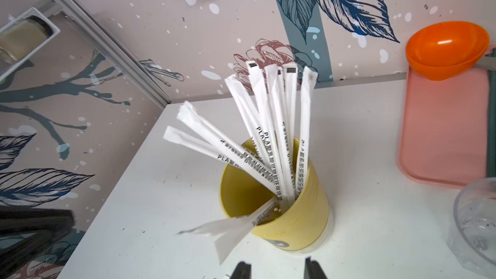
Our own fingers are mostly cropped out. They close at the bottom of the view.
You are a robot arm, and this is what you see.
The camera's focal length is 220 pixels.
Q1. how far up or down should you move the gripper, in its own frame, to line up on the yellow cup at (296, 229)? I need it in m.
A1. Go 0.096 metres down.

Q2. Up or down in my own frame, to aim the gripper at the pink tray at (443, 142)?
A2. Move down.

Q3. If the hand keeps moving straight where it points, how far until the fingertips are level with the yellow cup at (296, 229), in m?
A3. Something like 0.116 metres.

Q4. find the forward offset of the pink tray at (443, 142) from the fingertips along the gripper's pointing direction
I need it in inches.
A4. Roughly 9.7 inches.

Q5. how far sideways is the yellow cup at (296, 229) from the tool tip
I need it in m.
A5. Around 0.023 metres right.

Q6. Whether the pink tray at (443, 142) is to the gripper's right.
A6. Yep.

